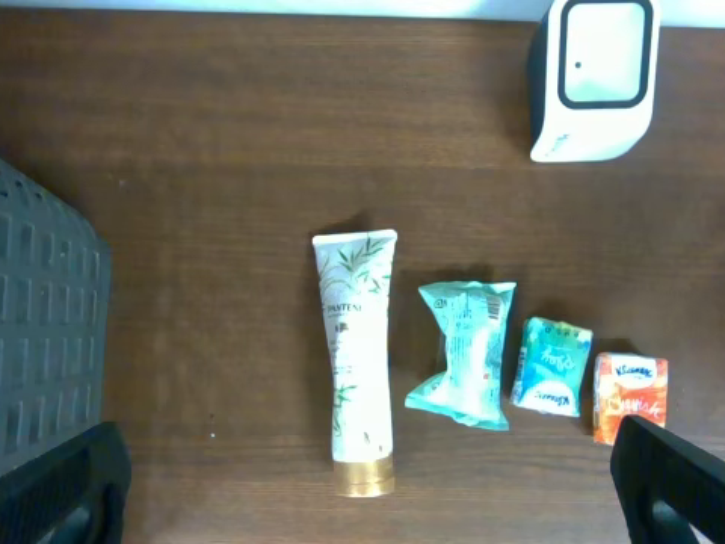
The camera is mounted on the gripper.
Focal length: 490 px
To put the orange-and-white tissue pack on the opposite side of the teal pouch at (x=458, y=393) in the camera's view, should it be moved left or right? left
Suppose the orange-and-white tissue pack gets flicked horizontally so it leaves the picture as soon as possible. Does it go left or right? right
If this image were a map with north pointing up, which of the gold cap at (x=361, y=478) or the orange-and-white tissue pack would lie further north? the orange-and-white tissue pack
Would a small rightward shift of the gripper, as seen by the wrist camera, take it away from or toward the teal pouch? toward
